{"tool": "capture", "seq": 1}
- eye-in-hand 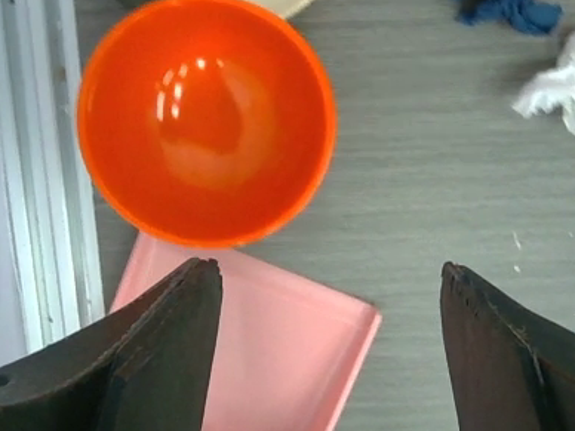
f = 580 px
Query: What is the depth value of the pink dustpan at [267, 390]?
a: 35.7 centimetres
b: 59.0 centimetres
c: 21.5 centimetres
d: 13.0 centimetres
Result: a
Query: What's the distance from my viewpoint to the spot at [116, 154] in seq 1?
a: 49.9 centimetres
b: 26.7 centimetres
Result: b
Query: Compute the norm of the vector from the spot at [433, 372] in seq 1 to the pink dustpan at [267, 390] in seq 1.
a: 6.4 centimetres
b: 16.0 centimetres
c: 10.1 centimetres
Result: c
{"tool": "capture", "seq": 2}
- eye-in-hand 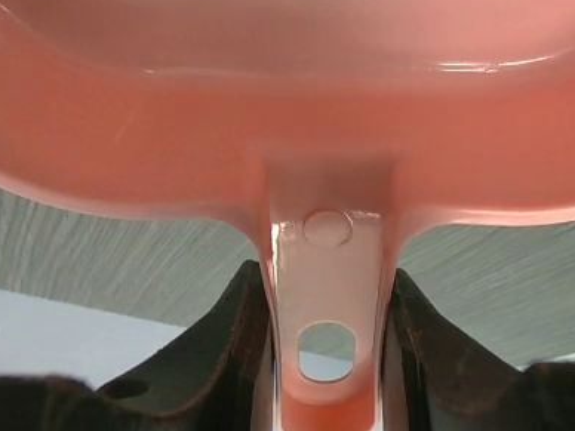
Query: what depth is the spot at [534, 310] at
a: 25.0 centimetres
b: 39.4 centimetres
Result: a
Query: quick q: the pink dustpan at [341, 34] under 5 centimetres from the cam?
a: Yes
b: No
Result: b
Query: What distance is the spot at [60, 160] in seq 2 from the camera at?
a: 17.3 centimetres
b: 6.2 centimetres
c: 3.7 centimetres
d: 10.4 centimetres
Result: d
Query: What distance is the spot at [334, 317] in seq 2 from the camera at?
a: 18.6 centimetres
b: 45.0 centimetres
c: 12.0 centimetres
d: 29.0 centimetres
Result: c
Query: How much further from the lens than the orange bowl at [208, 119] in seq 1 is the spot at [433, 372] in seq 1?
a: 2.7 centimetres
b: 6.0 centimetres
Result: b
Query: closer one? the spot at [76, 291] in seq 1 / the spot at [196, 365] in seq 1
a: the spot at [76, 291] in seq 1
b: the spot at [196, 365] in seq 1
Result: b
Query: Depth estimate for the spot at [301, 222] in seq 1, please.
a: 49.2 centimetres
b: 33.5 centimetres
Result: b
